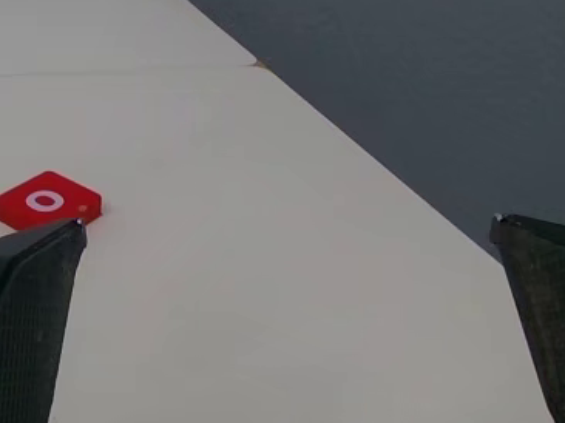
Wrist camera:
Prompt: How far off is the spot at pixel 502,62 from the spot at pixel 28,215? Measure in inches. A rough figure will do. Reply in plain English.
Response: Straight-line distance, the spot at pixel 28,215 to the spot at pixel 502,62: 15 in.

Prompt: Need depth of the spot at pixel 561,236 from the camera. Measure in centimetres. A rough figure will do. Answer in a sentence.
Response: Measured from the camera, the spot at pixel 561,236 is 9 cm away.

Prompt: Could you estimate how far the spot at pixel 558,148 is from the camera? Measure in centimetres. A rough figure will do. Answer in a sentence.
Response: The spot at pixel 558,148 is at a depth of 45 cm.

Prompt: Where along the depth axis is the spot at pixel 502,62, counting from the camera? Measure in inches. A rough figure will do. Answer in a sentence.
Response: The z-distance from the camera to the spot at pixel 502,62 is 19 in.

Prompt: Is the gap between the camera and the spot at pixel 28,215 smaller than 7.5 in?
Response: no

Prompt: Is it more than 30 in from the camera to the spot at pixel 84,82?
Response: no

